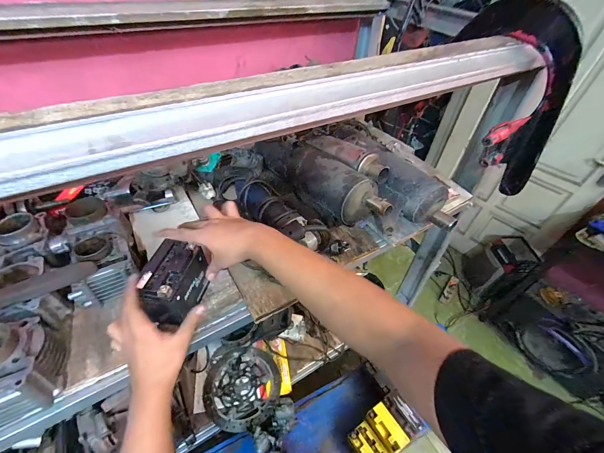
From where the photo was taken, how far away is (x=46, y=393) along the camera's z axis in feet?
1.286

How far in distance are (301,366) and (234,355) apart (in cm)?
24.2

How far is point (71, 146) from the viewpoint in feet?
0.700

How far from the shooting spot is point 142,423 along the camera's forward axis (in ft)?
1.154

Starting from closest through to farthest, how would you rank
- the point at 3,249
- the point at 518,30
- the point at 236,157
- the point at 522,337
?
the point at 518,30 → the point at 3,249 → the point at 236,157 → the point at 522,337

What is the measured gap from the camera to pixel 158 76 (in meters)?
0.814

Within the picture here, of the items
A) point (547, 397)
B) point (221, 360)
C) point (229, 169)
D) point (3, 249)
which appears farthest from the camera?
point (221, 360)

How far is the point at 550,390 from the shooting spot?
1.405 m

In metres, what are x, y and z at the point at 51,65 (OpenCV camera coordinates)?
(-0.603, -0.387, 0.677)

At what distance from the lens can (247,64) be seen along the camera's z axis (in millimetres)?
839

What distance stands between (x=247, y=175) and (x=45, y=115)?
1.746 feet

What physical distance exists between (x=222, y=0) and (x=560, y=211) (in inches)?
68.21

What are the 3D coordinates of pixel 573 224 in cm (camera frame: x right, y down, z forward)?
(132.3, -0.9, 137.3)

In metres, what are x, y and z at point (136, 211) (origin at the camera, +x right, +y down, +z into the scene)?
(-0.412, -0.036, 0.702)

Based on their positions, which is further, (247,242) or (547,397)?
(247,242)

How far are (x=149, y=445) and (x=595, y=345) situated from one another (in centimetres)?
167.4

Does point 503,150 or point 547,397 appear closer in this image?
point 547,397

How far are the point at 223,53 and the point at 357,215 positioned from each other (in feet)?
1.987

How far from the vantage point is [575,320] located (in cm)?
122.7

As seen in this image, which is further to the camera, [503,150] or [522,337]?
[522,337]

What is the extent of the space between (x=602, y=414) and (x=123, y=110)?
2123 millimetres

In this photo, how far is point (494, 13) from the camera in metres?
0.486

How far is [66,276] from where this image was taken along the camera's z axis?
47.3 cm
